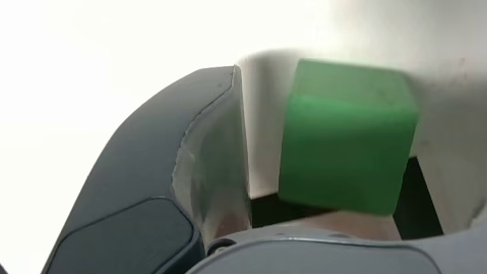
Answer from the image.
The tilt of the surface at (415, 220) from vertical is 88°.
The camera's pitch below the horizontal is 60°.
